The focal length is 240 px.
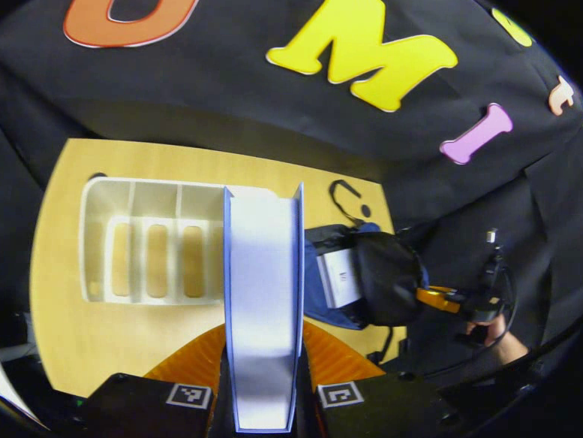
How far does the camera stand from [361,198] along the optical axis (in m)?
0.92

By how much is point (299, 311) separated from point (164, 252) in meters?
0.50

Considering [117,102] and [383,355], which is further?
[383,355]

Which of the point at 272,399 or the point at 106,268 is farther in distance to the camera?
the point at 106,268

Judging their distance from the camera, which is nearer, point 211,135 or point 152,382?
point 152,382

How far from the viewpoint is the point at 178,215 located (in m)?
0.49

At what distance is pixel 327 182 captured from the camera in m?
0.86

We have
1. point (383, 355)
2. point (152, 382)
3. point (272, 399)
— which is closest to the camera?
point (152, 382)

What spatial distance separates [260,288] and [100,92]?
0.65 m

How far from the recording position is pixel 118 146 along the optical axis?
1.801 feet

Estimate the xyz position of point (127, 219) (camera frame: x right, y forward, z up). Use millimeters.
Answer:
(-394, 481, 0)

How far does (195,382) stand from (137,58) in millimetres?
610

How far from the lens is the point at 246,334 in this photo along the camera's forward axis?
4.21 inches

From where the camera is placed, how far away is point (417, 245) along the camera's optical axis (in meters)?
1.10

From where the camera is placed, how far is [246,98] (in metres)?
0.50

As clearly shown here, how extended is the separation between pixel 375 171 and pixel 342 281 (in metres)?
0.48

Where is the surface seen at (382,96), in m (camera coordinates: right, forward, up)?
(0.238, 0.505, 0.349)

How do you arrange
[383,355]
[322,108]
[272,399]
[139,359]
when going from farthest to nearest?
[383,355] > [322,108] > [139,359] > [272,399]

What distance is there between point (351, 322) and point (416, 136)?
0.67m

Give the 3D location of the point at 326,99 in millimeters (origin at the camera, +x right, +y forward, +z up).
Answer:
(95, 527, 336)

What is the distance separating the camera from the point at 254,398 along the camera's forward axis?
0.10 metres

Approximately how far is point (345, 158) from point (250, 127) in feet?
1.09

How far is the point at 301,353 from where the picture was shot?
0.346 ft
